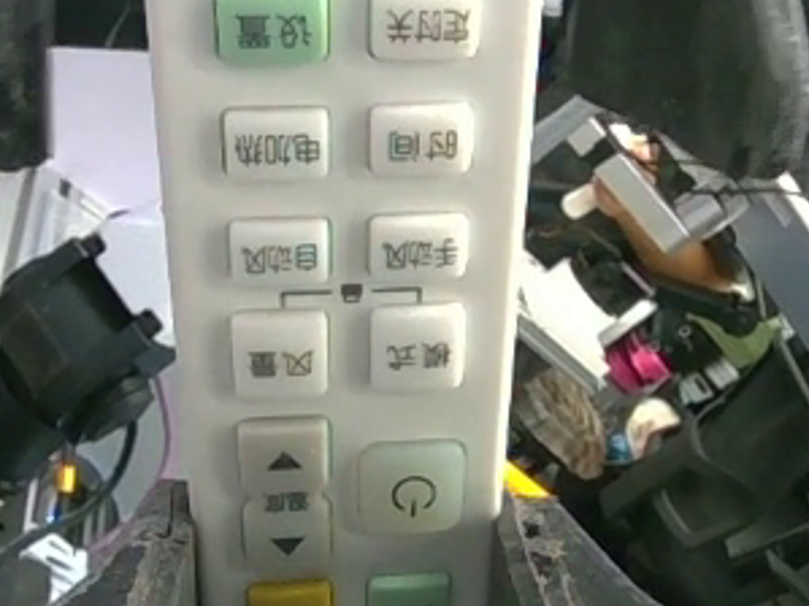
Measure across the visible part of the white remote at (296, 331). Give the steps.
Actual size ~ 3.4 cm
Edge pixels: (179, 331), (512, 331)
Size in the image = 512 - 179 = 333 px
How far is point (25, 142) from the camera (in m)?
0.112
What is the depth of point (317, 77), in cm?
10.5
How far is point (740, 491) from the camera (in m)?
2.879
